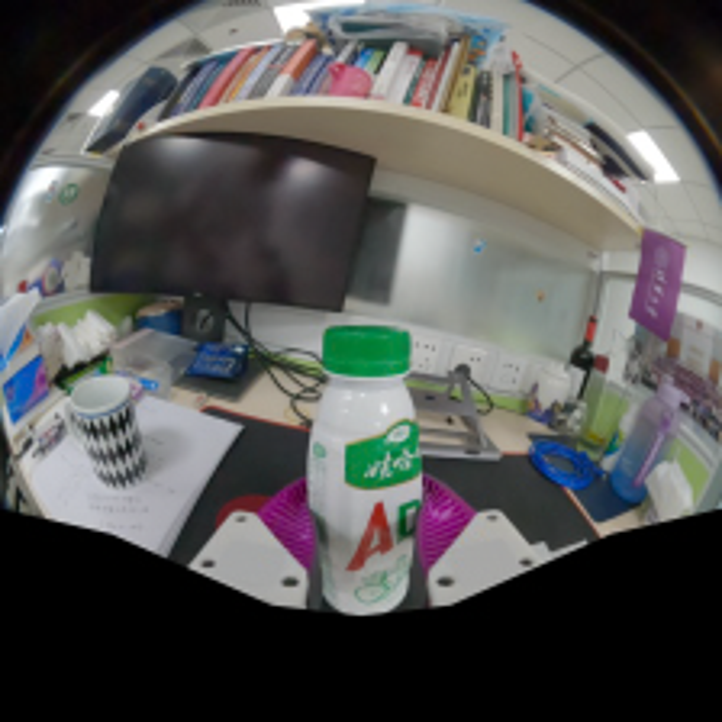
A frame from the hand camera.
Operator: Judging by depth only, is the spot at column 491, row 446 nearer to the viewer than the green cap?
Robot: No.
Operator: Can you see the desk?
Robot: Yes.
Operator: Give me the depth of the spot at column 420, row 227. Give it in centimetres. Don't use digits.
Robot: Fifty-five centimetres.
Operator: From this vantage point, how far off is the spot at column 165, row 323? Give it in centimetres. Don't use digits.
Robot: Fifty centimetres.
